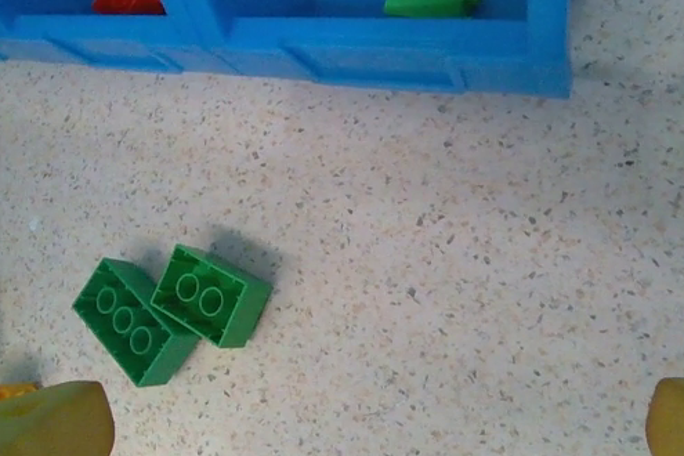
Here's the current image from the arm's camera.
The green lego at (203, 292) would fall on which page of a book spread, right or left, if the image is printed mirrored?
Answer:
Right
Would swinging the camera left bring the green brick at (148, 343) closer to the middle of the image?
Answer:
Yes
